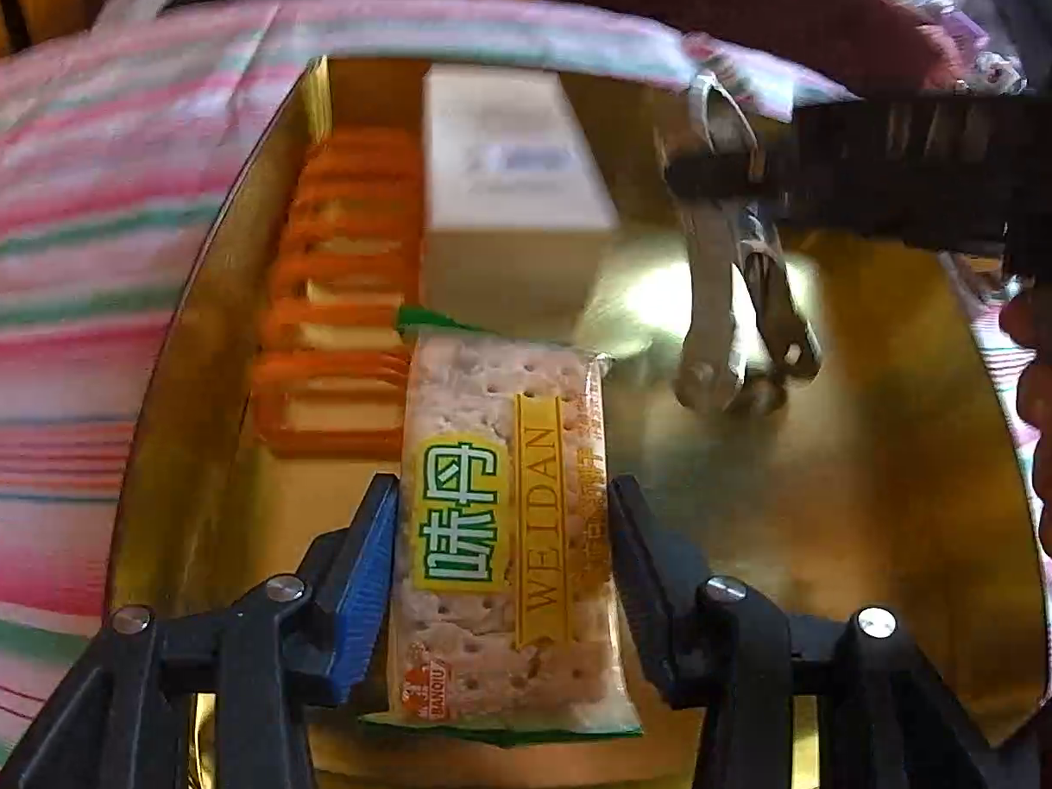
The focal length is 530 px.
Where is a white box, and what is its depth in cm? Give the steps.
Pixel: (506, 174)
Edges: (427, 202), (611, 202)
Span in the image = 611 − 427 = 184 px
Physical span ≈ 5.2 cm
Depth = focal length × physical span / span in the image = 530 × 5.2 / 184 = 15.0 cm
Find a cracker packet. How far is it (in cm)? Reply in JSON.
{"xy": [506, 520], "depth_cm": 10.9}
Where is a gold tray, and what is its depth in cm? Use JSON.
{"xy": [816, 503], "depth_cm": 16.8}
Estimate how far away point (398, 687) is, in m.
0.09
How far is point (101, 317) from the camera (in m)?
0.17
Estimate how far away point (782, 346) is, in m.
0.18
